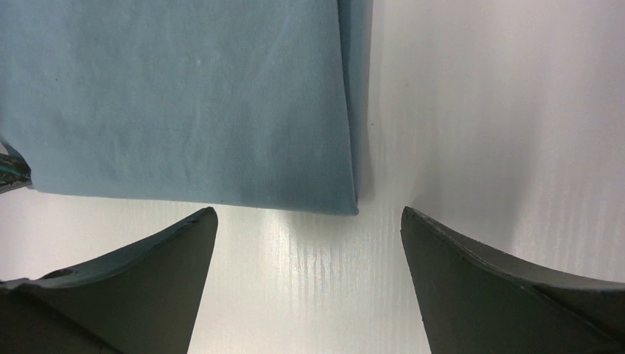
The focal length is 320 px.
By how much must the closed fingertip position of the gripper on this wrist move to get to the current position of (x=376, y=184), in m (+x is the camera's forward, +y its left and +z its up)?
(0.008, -0.034, 0.014)

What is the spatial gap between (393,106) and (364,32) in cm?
3.8

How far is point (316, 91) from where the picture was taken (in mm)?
163

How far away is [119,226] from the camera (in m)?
0.226

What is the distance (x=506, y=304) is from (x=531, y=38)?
113 millimetres

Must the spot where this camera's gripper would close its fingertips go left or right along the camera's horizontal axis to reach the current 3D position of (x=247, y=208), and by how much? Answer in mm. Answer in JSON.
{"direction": "left", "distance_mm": 36}

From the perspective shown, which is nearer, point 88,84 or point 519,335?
point 519,335

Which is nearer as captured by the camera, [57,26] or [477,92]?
[477,92]

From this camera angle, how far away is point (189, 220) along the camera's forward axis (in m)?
0.123

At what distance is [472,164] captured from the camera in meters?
0.141

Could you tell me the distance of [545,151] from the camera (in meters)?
0.130

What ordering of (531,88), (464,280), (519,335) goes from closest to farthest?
(519,335) < (464,280) < (531,88)

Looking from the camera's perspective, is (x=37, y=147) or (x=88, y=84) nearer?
(x=88, y=84)

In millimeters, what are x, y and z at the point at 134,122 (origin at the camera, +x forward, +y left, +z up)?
(202, 113, 36)

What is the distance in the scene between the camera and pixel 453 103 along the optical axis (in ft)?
0.463

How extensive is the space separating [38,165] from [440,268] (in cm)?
28.3

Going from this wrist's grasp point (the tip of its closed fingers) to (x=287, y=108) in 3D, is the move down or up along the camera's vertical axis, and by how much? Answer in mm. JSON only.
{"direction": "up", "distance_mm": 54}

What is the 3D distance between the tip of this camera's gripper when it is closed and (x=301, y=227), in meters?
0.027

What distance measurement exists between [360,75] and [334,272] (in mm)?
102

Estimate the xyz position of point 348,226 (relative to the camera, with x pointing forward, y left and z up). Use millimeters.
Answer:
(165, -20, -25)

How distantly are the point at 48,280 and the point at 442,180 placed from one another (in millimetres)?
142

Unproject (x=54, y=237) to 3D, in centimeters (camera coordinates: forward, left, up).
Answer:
(25.4, 20.7, -4.7)

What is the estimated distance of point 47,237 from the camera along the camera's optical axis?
258mm

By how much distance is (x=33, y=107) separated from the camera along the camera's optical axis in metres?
0.232

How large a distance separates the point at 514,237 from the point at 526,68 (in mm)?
71

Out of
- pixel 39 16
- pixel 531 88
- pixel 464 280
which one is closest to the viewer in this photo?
pixel 464 280

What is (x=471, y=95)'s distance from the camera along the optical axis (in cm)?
13.8
